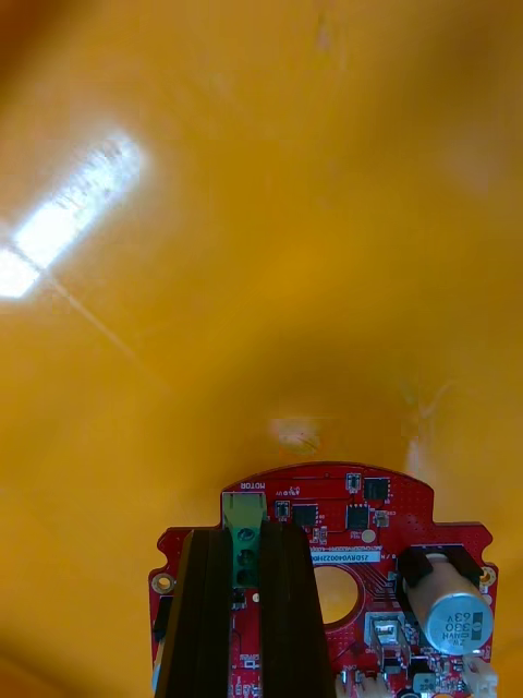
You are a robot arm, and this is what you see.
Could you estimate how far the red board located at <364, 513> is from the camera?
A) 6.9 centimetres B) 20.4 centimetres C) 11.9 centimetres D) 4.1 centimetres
C
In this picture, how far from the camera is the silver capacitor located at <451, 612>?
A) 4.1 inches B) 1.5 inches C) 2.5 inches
A
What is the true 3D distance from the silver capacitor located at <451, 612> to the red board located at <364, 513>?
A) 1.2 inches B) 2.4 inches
A
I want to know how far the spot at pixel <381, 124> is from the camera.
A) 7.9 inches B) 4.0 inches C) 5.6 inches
B
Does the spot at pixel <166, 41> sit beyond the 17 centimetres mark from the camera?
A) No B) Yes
A
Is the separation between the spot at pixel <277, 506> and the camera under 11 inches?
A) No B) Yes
B
